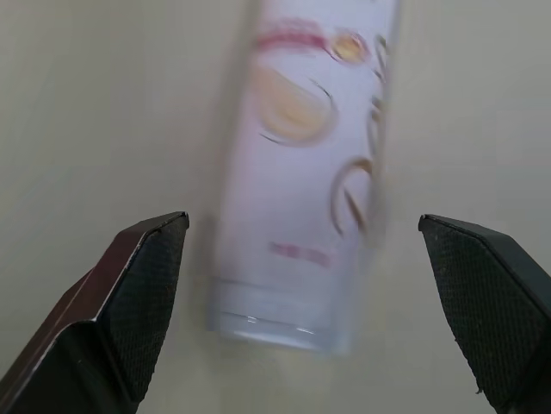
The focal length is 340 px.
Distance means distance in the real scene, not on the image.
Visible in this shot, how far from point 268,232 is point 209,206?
0.92 inches

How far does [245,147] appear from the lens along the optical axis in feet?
0.358

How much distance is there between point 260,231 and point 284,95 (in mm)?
46

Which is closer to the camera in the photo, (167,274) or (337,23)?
(167,274)

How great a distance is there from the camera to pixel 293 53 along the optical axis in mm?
116

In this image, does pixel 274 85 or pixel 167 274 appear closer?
pixel 167 274

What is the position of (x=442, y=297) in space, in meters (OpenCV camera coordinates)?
(0.045, 0.024, 0.088)

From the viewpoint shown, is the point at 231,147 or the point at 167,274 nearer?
the point at 167,274

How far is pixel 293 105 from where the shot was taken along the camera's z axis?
0.367 feet

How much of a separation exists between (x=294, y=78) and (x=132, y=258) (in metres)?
0.079

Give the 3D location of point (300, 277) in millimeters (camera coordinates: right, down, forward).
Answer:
(8, 21, 99)

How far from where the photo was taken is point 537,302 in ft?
0.192

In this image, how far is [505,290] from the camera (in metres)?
0.065

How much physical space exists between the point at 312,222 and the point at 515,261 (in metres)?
0.051

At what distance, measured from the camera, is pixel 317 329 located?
0.097 m

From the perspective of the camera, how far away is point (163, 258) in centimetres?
8.0

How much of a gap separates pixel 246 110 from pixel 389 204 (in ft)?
0.189

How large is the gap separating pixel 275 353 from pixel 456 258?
0.058 meters

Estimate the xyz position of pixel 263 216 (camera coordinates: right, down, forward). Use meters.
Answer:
(-0.002, 0.003, 0.101)

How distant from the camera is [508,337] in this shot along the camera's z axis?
64 mm

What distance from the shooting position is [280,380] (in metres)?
0.101
